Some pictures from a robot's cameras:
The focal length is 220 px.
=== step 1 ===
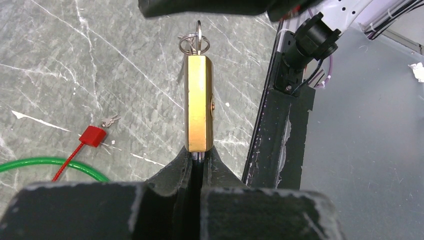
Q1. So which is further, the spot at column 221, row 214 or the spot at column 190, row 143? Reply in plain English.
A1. Between the spot at column 221, row 214 and the spot at column 190, row 143, the more distant from the lens is the spot at column 190, row 143.

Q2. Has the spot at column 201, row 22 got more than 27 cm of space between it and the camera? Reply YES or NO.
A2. YES.

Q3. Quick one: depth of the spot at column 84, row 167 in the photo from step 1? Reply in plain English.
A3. Looking through the camera, the spot at column 84, row 167 in the photo from step 1 is about 36.3 cm away.

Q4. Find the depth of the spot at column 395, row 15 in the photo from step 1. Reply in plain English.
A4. Relative to the camera, the spot at column 395, row 15 in the photo from step 1 sits at a depth of 63.6 cm.

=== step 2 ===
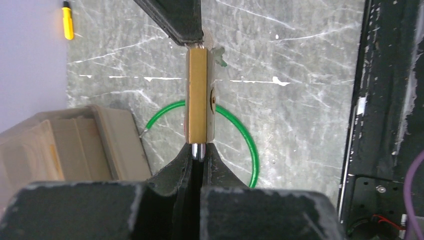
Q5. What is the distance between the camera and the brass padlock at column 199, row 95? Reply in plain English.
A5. In camera coordinates, the brass padlock at column 199, row 95 has a depth of 10.0 cm.

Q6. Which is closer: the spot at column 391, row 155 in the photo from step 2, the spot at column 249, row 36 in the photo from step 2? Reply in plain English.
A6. When the spot at column 391, row 155 in the photo from step 2 and the spot at column 249, row 36 in the photo from step 2 are compared by distance to the camera, the closer is the spot at column 391, row 155 in the photo from step 2.

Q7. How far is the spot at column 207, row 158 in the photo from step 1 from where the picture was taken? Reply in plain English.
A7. The spot at column 207, row 158 in the photo from step 1 sits 10.9 cm from the camera.

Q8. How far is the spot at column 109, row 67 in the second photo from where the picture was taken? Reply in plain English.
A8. The camera sees the spot at column 109, row 67 in the second photo at a depth of 55.3 cm.

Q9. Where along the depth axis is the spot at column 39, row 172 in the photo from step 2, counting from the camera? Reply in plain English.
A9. The picture puts the spot at column 39, row 172 in the photo from step 2 at a depth of 35.0 cm.

